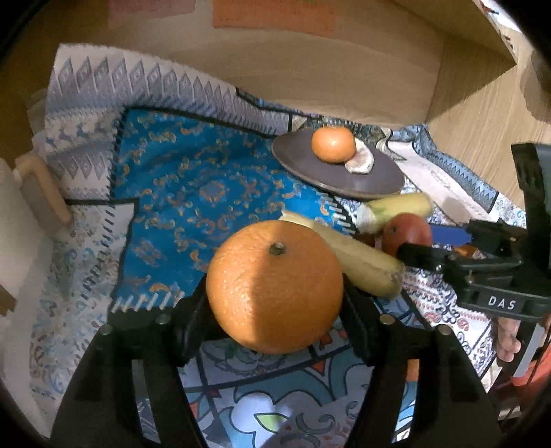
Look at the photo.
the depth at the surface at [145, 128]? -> approximately 7 in
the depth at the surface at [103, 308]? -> approximately 4 in
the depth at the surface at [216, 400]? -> approximately 3 in
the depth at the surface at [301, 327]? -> approximately 3 in
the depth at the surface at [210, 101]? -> approximately 8 in
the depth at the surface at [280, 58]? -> approximately 11 in
